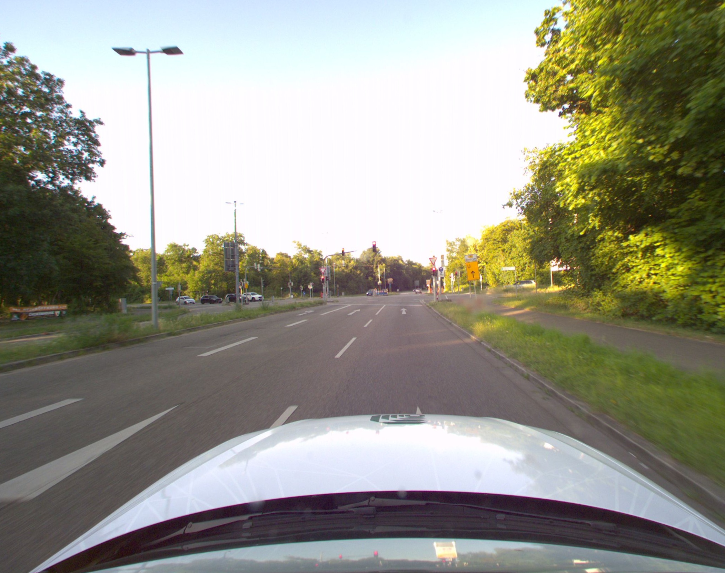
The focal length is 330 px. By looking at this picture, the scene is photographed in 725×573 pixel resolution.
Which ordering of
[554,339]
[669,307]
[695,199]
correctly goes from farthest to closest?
[669,307] → [695,199] → [554,339]

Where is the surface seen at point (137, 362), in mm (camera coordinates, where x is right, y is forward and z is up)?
(-4925, 7916, -1662)

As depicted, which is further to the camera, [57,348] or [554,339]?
[57,348]

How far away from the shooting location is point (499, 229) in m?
73.0

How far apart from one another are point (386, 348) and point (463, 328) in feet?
13.7

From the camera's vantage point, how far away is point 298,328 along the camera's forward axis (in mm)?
13481

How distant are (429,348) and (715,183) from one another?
318 inches

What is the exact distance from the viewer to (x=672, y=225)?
26.5 ft

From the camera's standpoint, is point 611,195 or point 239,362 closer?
point 239,362

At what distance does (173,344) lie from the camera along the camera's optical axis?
10.3 m

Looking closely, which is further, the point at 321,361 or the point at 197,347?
the point at 197,347

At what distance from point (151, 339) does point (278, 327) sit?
414 centimetres

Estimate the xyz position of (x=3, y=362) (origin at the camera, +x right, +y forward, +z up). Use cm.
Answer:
(-733, 763, -156)

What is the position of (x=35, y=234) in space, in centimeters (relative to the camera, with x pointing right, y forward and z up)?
(-1895, 2151, 297)

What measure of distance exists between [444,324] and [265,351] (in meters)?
7.32

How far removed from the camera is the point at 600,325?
936 centimetres

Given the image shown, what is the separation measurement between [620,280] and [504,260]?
190 feet

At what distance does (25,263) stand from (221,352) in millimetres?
20214

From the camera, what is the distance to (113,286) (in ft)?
101

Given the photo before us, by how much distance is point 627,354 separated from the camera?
5008 millimetres

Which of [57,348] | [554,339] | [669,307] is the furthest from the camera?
[57,348]

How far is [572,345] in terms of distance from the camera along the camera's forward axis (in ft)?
19.9

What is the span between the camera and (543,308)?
15259mm
